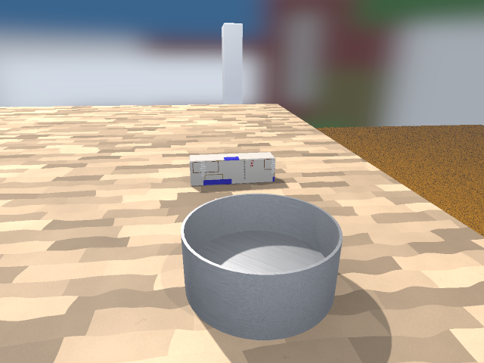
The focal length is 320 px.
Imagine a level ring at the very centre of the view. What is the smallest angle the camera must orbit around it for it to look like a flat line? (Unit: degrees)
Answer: 21 deg
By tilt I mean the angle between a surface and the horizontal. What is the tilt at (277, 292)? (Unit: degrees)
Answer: 90 deg
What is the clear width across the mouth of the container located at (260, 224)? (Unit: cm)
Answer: 8.0 centimetres
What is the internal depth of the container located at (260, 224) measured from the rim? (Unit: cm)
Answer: 2.7 centimetres
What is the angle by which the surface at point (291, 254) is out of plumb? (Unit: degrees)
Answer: 90 deg
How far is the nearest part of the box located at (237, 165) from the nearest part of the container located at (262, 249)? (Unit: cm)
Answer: 10.4 centimetres
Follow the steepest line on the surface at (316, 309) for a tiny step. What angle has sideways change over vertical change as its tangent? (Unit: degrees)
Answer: 0 deg
